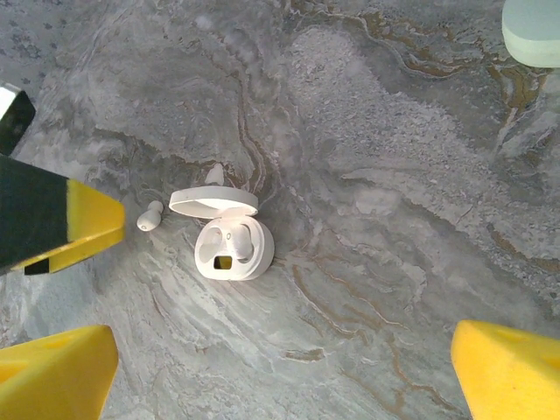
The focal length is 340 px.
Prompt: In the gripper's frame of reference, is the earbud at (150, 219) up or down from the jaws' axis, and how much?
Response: down: 0.06 m

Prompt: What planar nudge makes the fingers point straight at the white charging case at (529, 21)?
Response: right: 0.10 m, up: 0.08 m

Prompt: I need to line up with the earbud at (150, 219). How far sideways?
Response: left: 0.11 m

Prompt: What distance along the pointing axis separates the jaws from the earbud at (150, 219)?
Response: approx. 0.19 m

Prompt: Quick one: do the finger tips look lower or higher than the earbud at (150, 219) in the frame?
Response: lower

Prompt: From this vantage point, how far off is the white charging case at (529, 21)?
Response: approx. 0.14 m

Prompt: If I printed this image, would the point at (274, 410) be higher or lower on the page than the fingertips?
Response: lower

